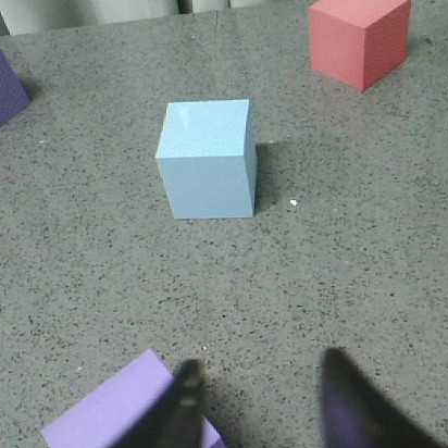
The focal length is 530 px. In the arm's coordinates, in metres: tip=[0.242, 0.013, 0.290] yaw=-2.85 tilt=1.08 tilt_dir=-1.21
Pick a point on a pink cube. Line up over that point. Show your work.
Pink cube: at (359, 37)
Going straight down, the gripper lands: below the picture
Offset right in the picture ≈ 0.064 m
Offset up in the picture ≈ 0.365 m
Picture right, in the arm's axes = (cos(yaw), sin(yaw)) = (cos(-2.85), sin(-2.85)) = (-0.958, -0.287)
Picture up, in the arm's axes = (-sin(yaw), cos(yaw)) = (0.287, -0.958)
Move = offset right × picture right + offset up × picture up = 0.064 × (-0.958, -0.287) + 0.365 × (0.287, -0.958) = (0.043, -0.368) m
Target = tip + move = (0.242, 0.013) + (0.043, -0.368) = (0.285, -0.355) m
Length of the move = √(0.043² + (-0.368)²) = 0.371 m
Lined up already (within 0.02 m)? 0.371 ≥ 0.02, so no
